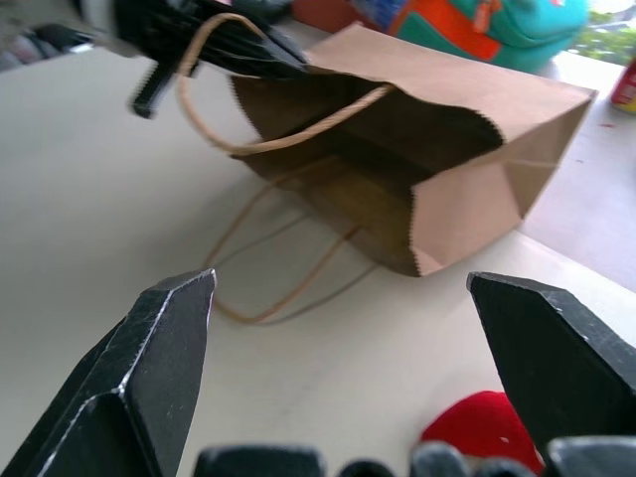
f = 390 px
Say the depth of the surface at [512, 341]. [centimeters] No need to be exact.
8
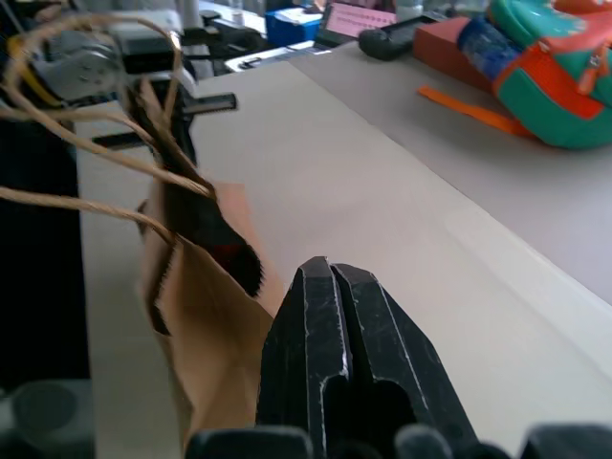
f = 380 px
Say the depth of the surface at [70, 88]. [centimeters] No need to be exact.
32
